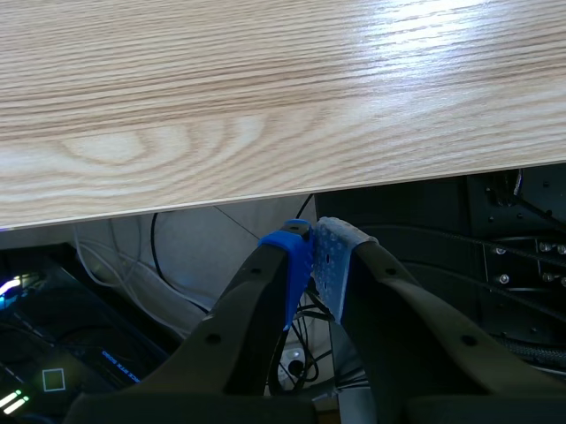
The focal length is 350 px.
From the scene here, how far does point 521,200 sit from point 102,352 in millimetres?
779

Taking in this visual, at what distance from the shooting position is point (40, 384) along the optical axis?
659 mm

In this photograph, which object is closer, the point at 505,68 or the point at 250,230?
the point at 505,68

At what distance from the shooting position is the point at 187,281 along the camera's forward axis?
2.926 ft

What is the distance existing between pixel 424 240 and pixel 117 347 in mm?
711

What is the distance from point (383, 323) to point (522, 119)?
114 mm

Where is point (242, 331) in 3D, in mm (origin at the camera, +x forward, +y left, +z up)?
(68, 8, -22)

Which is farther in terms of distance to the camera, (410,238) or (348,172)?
(410,238)

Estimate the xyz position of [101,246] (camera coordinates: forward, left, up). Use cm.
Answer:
(89.9, 47.9, -7.3)

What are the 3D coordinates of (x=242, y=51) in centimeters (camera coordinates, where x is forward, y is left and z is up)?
(14.6, 1.8, 7.1)

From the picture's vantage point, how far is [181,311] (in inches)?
35.17

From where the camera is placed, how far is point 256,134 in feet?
0.477

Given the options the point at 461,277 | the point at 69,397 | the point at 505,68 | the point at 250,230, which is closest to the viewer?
the point at 505,68

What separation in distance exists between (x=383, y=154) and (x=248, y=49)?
0.072 metres

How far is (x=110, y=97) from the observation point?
0.147 meters

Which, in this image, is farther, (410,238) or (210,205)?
(410,238)

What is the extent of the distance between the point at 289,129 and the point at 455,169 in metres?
0.071

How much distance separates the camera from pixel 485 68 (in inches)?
5.59

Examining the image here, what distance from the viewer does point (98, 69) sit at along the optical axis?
0.148 meters

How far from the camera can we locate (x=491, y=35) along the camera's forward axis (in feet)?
0.465

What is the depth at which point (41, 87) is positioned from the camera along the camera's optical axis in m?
0.149

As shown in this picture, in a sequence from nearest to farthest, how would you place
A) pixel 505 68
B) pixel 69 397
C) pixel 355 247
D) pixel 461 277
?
pixel 355 247, pixel 505 68, pixel 461 277, pixel 69 397

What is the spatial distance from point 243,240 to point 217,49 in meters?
0.753
